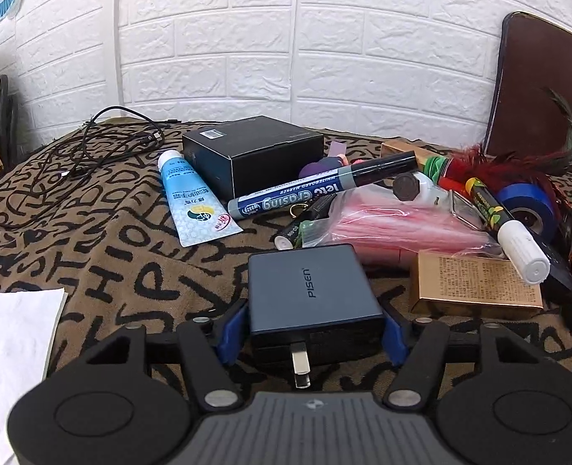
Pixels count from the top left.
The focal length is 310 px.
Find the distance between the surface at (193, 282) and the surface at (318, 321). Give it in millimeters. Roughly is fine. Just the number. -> 88
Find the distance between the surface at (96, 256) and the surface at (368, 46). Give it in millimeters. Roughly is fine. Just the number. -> 452
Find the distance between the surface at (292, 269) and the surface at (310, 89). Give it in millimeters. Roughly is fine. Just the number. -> 404
